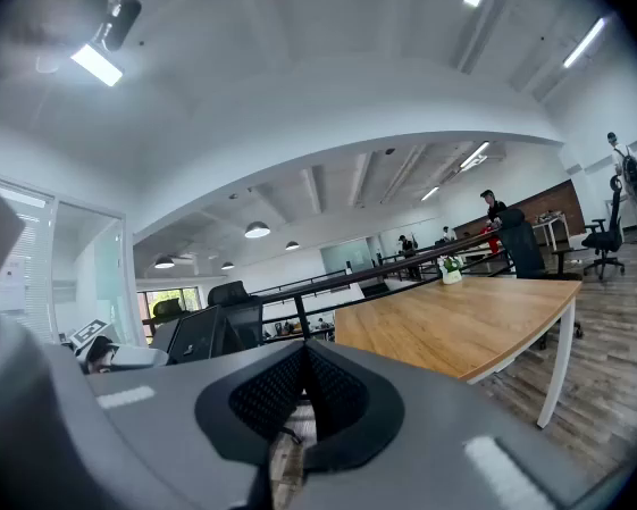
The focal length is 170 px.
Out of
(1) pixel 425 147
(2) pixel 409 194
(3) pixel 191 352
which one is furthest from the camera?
(2) pixel 409 194

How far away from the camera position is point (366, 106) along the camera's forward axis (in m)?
1.489

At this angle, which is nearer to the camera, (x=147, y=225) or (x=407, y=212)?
(x=147, y=225)

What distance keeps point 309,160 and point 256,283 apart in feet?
17.734

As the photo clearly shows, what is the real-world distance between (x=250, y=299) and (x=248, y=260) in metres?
5.299

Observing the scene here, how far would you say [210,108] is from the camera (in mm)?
1495

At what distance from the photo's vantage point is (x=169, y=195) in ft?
5.163

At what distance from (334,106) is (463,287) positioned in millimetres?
2016

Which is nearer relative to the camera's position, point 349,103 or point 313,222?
point 349,103

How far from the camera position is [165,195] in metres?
1.579

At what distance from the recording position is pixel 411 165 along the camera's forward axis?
414.5 cm

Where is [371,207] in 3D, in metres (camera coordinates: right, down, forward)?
(1.982, -1.759, 6.137)

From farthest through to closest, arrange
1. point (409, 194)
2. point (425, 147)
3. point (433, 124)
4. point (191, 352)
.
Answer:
point (409, 194)
point (425, 147)
point (433, 124)
point (191, 352)

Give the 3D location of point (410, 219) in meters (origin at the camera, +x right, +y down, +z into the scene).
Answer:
(3.467, -1.318, 6.044)

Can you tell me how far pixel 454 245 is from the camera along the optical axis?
4.393 ft

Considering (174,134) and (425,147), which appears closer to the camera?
(174,134)

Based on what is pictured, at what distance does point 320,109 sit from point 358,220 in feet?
15.780

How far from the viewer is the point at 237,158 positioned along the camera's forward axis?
1.525 m

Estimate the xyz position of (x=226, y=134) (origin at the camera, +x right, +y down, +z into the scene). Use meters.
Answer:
(-1.011, -1.363, 1.540)

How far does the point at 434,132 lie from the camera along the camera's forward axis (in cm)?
141.0

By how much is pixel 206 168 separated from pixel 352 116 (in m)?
1.658

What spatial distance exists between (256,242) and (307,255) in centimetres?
197.7

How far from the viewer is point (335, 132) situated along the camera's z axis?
58.18 inches
